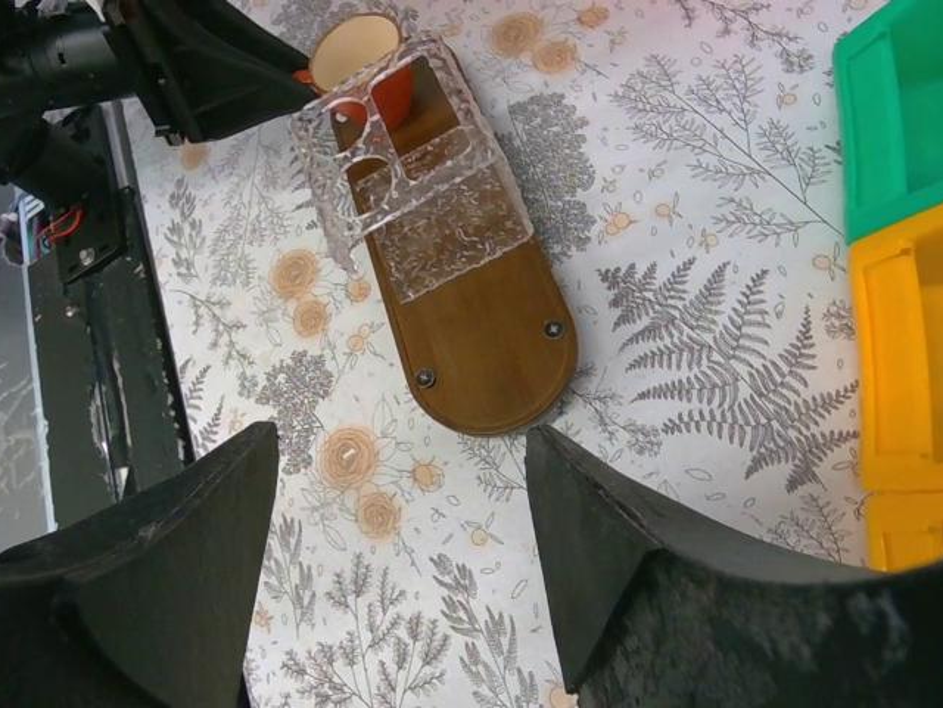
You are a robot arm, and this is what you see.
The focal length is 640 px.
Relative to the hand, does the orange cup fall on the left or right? left
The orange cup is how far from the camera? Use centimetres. 40 cm
